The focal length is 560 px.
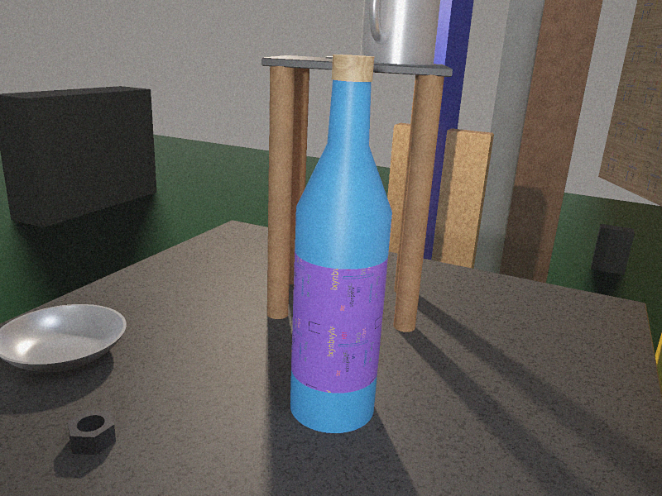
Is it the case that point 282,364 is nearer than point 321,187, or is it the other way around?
point 321,187

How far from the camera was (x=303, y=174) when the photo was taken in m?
0.71

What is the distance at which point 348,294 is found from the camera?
16.83 inches

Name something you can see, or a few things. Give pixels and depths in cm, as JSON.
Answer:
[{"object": "nut", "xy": [93, 438], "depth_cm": 42.8}, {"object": "bottle", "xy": [340, 265], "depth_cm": 41.9}, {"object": "bowl", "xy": [60, 337], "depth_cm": 58.7}]

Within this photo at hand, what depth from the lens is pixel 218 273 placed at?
2.547ft

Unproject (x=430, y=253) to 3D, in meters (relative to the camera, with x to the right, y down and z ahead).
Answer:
(0.354, 0.019, 1.986)

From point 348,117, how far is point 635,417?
38.2 cm

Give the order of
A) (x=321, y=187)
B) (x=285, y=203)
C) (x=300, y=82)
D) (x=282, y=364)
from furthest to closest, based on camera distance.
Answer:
1. (x=300, y=82)
2. (x=285, y=203)
3. (x=282, y=364)
4. (x=321, y=187)

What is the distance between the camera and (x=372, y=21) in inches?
21.61

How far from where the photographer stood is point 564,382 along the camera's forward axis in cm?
56.3

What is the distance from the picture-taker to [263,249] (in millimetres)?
873

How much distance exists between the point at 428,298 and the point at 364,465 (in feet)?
1.09

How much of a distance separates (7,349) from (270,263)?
274 millimetres

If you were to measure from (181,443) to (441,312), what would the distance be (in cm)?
36.6

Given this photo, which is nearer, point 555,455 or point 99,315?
point 555,455

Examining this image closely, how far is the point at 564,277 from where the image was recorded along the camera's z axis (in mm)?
2696

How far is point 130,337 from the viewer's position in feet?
1.97

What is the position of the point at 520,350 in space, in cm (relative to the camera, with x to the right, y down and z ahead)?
(20.9, 11.3, 61.9)
